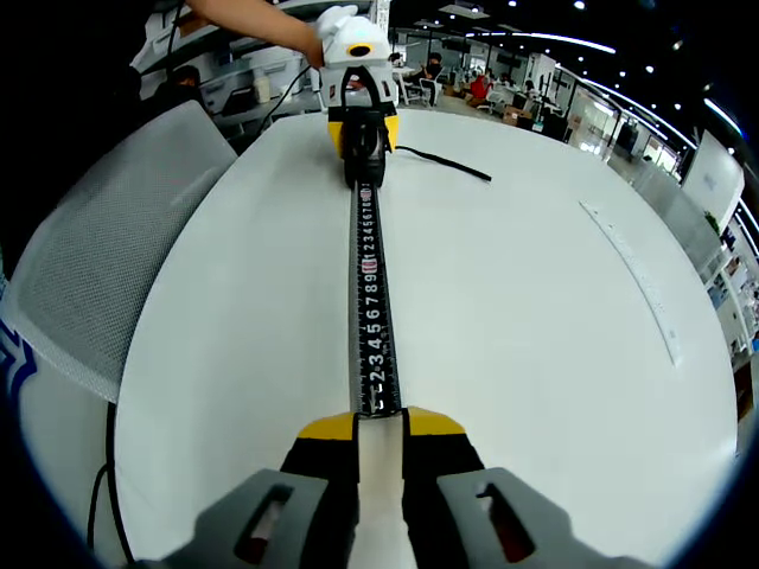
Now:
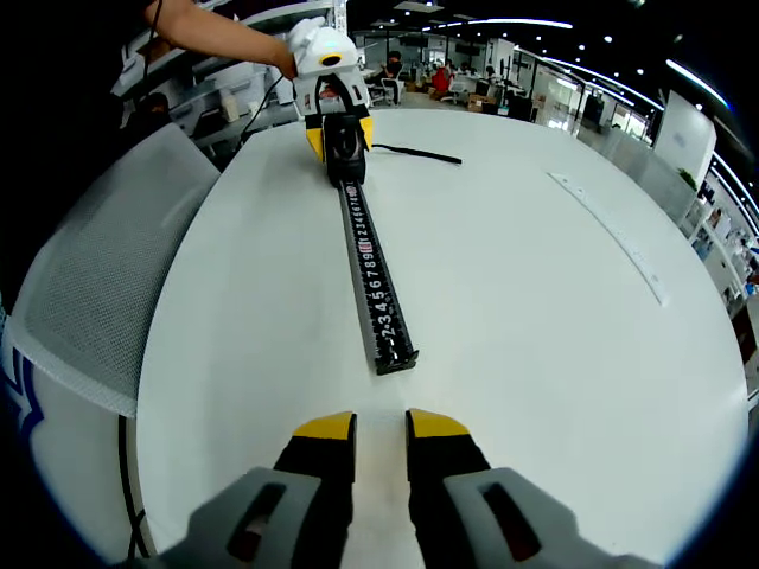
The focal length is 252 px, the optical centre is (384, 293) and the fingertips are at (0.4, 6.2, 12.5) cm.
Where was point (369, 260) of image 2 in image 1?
[370, 277]
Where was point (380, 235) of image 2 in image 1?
[386, 250]
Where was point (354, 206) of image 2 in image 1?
[365, 213]
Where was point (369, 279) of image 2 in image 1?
[366, 294]
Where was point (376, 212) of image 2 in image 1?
[388, 222]
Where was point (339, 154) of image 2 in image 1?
[358, 152]
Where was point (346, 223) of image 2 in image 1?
[353, 230]
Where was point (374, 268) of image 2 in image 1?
[374, 285]
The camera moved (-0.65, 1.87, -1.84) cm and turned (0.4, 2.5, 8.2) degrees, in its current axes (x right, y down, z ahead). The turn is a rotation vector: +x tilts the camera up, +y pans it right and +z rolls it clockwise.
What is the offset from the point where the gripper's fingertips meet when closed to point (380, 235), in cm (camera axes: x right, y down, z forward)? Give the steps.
Same point in image 1: (386, 250)
Lens distortion: small
Without the rotation = (386, 250) rotated by (-0.4, -2.5, -8.2) degrees = (369, 253)
Disparity in y = 253 - 235 = 18 px
Pixels from centre = 253 - 293 = -40 px
Depth = (focal length * move down - pixels from centre * move ahead) / disparity = (252 * 1.87 - (-40) * (-1.84)) / 18 = (471.24 - 73.6) / 18 = 397.64 / 18 = 22.1 cm
Right of the camera = (x - centre x) * depth / focal length = (380 - 384) * 22.1 / 252 = -0.4 cm
Down from the camera = (y - centre y) * depth / focal length = (235 - 293) * 22.1 / 252 = -5.1 cm
Offset = (right, down, depth) - fingertips = (-0.4, -5.1, 22.1) - (0.4, 6.2, 12.5) = (-0.8, -11.3, 9.6) cm
Between the fingers? no
